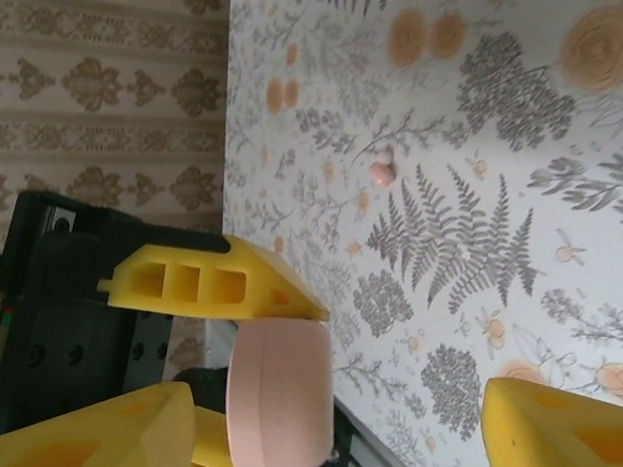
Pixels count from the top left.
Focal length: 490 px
Q: Depth to the spot at [557, 143], please. [centimetres] Use a full sentence.
A: Seen from the camera, the spot at [557, 143] lies at a depth of 25 cm.
Q: From the camera, how far is the spot at [226, 29] in centimetres? Use a full sentence.
A: The distance from the camera to the spot at [226, 29] comes out to 70 cm.
Q: Is the spot at [448, 171] nearer to the camera than the spot at [214, 82], or the other way round? Use a full sentence.
A: The nearer to the camera, of the spot at [214, 82] and the spot at [448, 171], is the spot at [448, 171].
Q: Quick one: depth of the spot at [275, 424] in centimetres? Use a full sentence.
A: From where the picture was taken, the spot at [275, 424] is about 12 cm away.
Q: how far away is the spot at [214, 82] from the spot at [47, 98]
[centimetres] Use a full sentence.
A: From the spot at [47, 98] to the spot at [214, 82] it is 22 cm.
Q: Compute the depth of the spot at [156, 93] in camera coordinates. [centimetres] Use a full sentence.
A: The spot at [156, 93] lies at roughly 68 cm from the camera.
Q: Along the viewing direction, how far away is the spot at [47, 98] in centimetres? Use a full sentence.
A: The picture puts the spot at [47, 98] at a depth of 62 cm.
